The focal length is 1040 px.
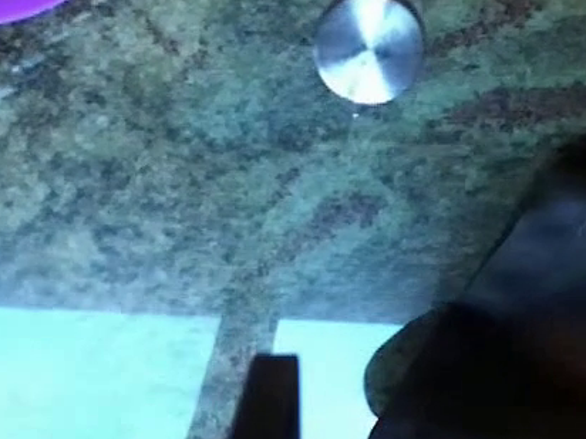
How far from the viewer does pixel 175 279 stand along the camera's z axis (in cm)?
57.9

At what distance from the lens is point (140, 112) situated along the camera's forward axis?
537 millimetres

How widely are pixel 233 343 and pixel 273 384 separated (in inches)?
17.89

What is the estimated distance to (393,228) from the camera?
0.554 meters

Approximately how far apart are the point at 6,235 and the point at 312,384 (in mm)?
188

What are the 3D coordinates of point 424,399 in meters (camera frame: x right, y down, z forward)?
(0.070, 0.096, 0.547)

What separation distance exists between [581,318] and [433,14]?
180 mm

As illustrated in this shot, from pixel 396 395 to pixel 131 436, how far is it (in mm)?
168

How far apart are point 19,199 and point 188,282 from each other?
98 mm

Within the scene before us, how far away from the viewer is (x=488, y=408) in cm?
52.9

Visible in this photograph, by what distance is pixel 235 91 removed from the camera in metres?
0.528

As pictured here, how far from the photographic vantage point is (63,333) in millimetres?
601

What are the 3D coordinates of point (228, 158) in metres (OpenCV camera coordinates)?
(-0.032, -0.031, 0.544)

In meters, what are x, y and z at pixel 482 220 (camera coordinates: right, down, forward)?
(0.101, 0.001, 0.548)

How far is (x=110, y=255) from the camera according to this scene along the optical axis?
0.575m

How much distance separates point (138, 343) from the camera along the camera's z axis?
0.599 m

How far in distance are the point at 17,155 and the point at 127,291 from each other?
93 mm

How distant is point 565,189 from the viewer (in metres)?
0.523
